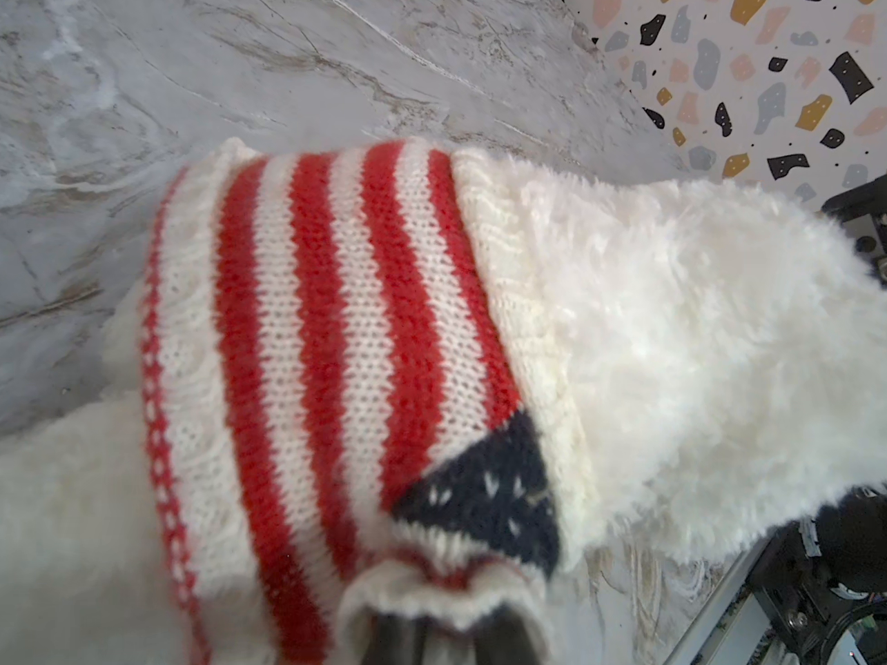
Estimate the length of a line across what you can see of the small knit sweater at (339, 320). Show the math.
True size ≈ 8.6 cm
Edges: (307, 154), (396, 613)
Size in the image = √((396 − 307)² + (613 − 154)²) = 468 px
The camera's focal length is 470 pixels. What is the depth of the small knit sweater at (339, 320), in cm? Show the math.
Depth = focal length × true size / size in the image = 470 × 8.6 / 468 = 8.6 cm
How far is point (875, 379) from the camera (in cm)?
10.3
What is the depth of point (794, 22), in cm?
58.1
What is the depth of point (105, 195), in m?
0.277
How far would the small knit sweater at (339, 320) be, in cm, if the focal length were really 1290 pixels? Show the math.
Depth = focal length × true size / size in the image = 1290 × 8.6 / 468 = 23.7 cm
